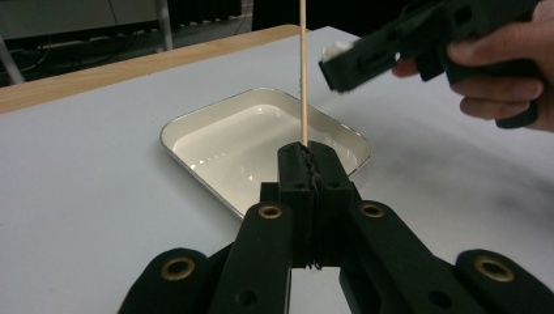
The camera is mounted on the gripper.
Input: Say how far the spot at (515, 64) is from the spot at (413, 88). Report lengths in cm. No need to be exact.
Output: Approx. 24 cm.
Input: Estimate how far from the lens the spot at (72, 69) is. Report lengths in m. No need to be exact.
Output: Approx. 1.56 m.
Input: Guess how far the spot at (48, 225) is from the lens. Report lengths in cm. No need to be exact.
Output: Approx. 19 cm.
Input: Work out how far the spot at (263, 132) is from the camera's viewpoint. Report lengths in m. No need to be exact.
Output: Approx. 0.29 m.
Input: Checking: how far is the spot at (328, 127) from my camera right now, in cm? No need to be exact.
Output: Approx. 29 cm.
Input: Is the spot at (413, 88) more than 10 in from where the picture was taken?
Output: Yes.
